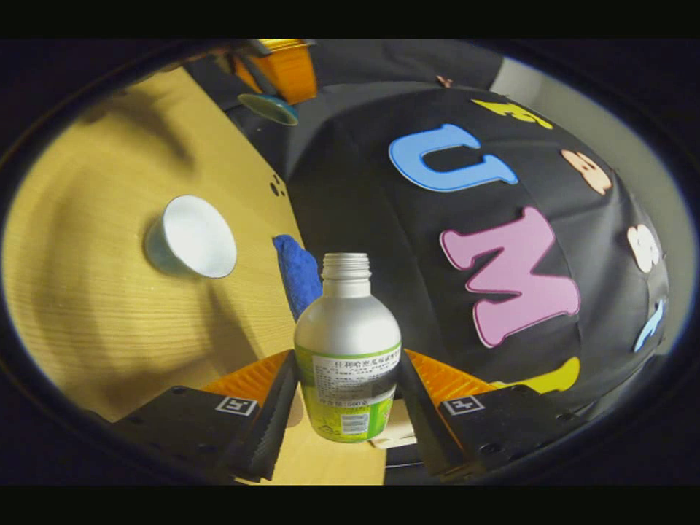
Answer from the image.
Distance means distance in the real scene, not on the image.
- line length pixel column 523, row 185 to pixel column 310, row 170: 60.4 cm
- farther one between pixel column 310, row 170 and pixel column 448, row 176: Pixel column 310, row 170
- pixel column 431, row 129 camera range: 52.2 cm
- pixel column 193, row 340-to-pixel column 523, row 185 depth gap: 32.5 cm
